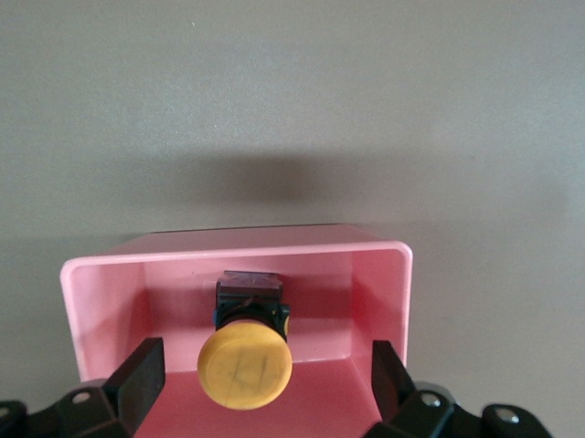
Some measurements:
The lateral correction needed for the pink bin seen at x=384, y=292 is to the right.
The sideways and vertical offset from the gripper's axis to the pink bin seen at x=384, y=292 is 5.6 cm to the right and 2.1 cm up.
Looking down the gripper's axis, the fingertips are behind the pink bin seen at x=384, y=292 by 1.7 cm.
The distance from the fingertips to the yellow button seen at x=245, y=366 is 2.4 cm.
